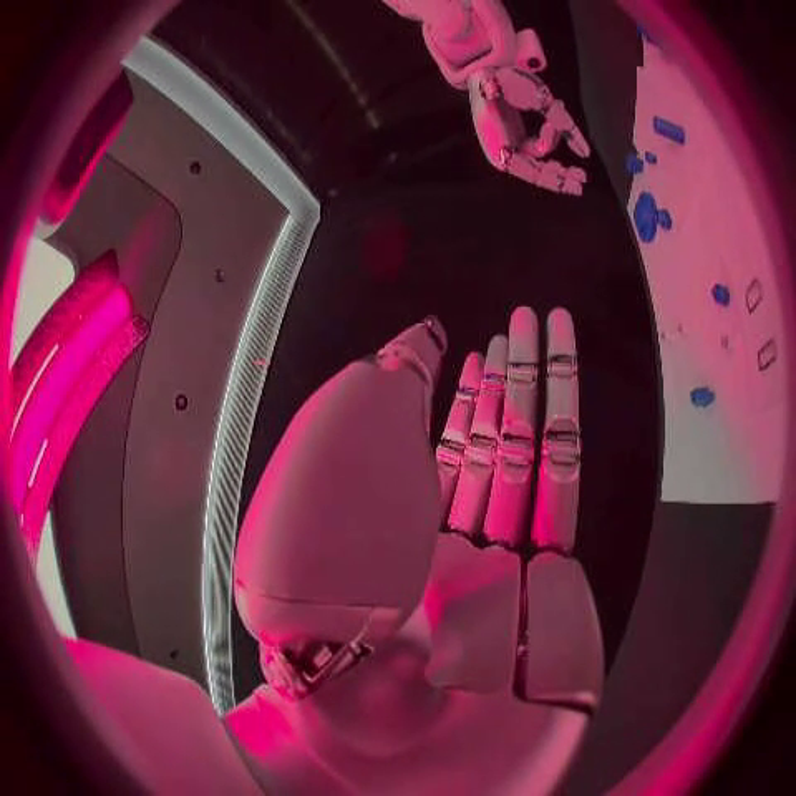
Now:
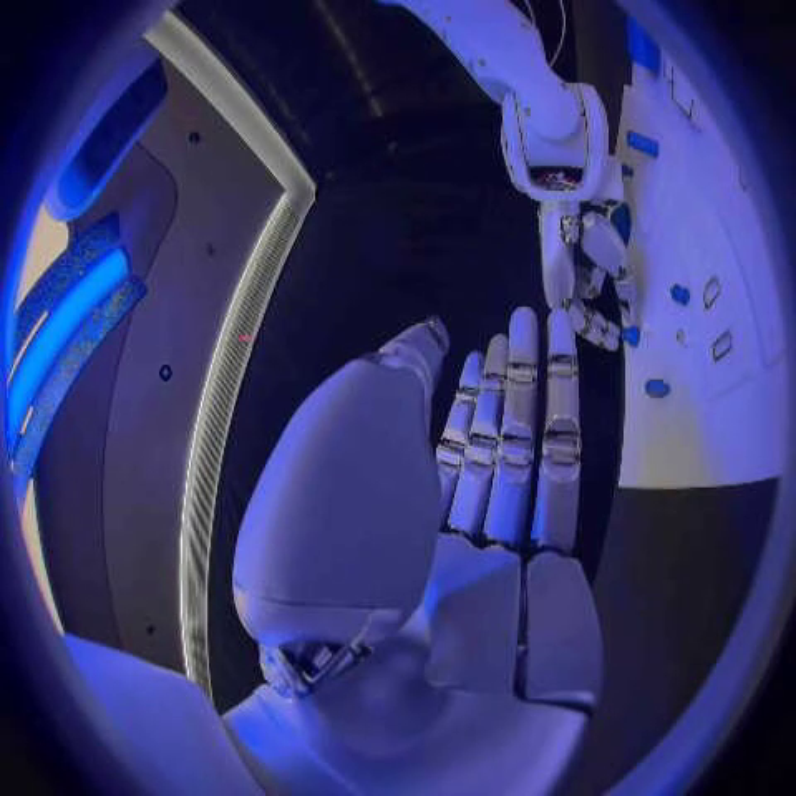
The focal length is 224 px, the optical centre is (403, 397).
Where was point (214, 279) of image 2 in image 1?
[225, 306]
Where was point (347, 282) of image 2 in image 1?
[358, 299]
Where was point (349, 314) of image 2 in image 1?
[361, 331]
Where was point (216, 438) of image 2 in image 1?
[235, 463]
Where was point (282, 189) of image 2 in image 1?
[287, 211]
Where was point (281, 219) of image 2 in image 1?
[287, 241]
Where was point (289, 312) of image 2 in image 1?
[301, 333]
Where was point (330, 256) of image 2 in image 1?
[339, 273]
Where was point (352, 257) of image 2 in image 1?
[361, 273]
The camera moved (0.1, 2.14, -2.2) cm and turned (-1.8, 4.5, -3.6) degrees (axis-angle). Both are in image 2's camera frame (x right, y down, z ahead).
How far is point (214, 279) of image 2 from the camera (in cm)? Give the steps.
Same point in image 1: (225, 306)
Lens distortion: too large to triangulate
Depth by eye ≈ 101.8 cm
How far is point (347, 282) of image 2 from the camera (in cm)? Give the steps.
Same point in image 1: (358, 299)
Lens distortion: too large to triangulate
Depth by eye ≈ 100.5 cm
